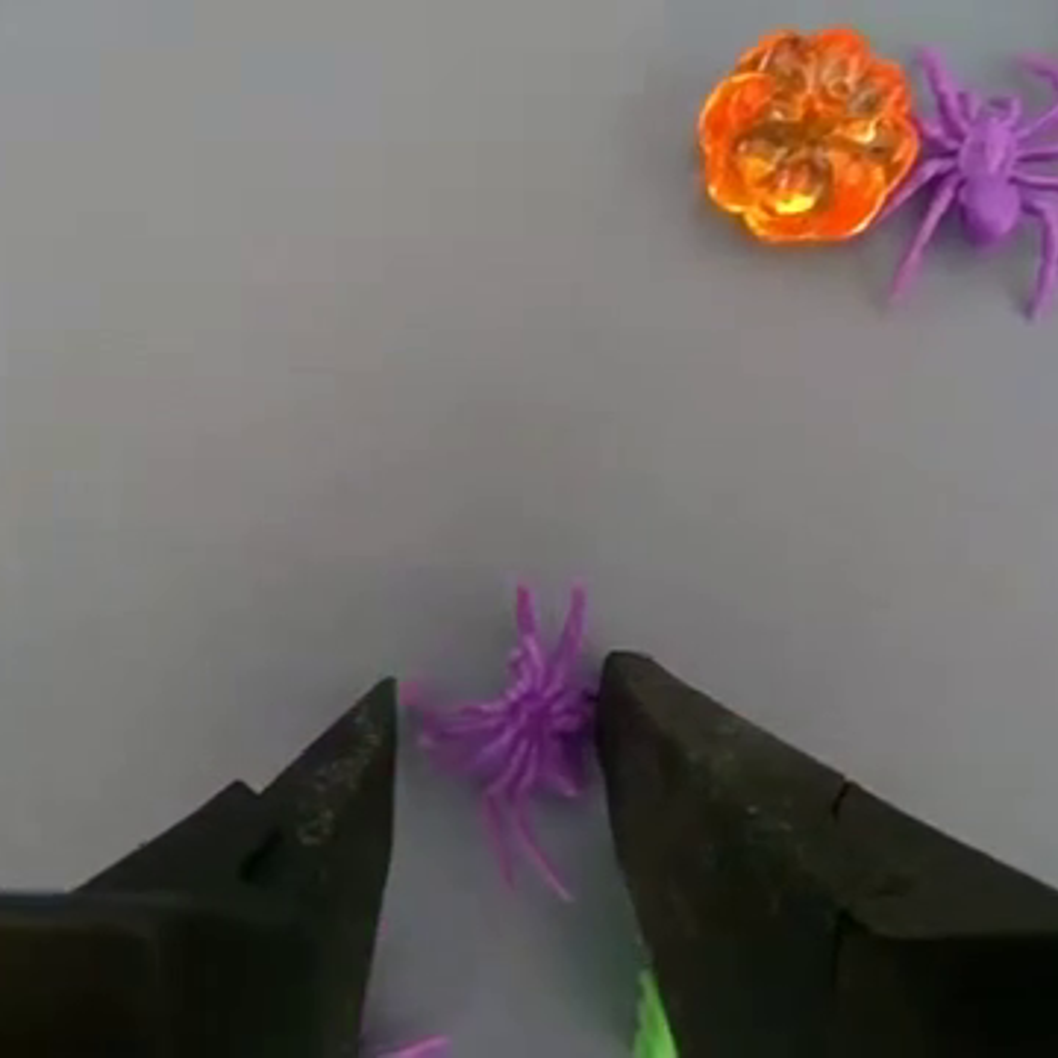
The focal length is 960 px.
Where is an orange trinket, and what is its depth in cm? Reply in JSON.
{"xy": [803, 127], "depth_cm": 10.3}
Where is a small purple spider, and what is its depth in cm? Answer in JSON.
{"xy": [985, 148], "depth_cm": 10.6}
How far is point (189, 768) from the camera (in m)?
0.108
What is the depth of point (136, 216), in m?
0.109
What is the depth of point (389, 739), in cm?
8.6
